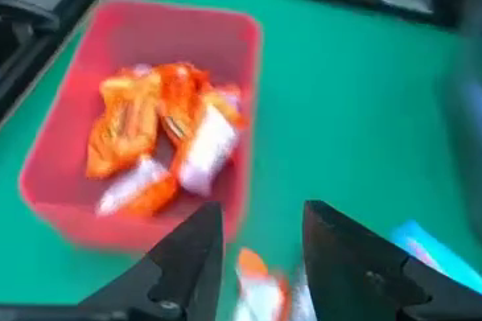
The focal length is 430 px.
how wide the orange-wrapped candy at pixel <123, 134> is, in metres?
Looks like 0.048 metres.

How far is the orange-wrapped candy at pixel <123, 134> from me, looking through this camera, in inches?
Close to 12.2 inches.

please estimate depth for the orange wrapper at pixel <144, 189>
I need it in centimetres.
It's about 27.5 centimetres away.

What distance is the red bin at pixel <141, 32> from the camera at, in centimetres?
Estimated at 33.7 centimetres.

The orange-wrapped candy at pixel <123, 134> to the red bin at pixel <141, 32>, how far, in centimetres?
8.6 centimetres or so.

